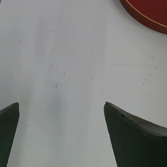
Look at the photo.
Align with the round red plate at pixel (152, 15): left or right?

Right.

Is the round red plate at pixel (152, 15) still farther away than 10 centimetres along the line the tool tip is pointing? True or false?

True.

